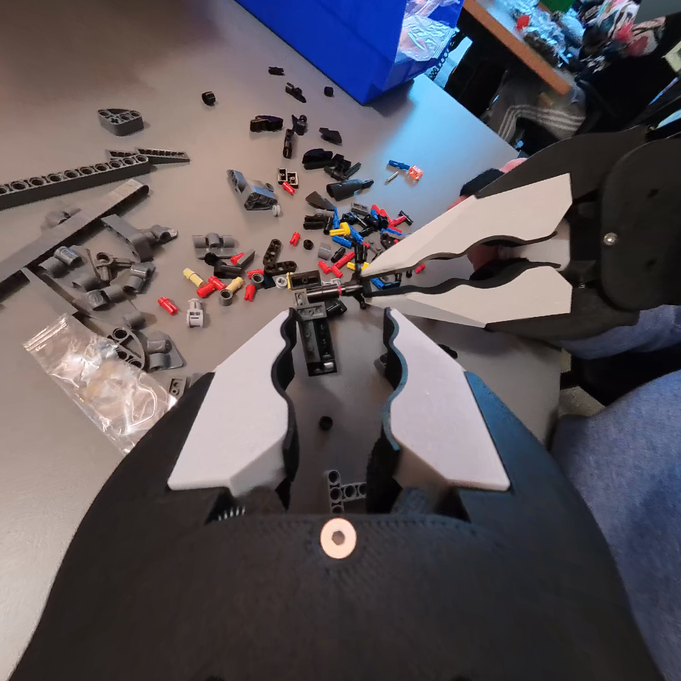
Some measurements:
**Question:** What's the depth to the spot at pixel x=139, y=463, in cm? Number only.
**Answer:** 6.5

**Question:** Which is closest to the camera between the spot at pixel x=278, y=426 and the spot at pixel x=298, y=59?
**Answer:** spot at pixel x=278, y=426

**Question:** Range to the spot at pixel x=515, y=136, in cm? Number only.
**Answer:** 162.3

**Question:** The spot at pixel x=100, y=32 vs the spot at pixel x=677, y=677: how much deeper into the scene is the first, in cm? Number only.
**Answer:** 11.0

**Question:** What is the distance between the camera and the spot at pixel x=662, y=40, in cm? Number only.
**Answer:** 96.8

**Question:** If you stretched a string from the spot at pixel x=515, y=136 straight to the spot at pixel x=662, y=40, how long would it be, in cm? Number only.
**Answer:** 67.6

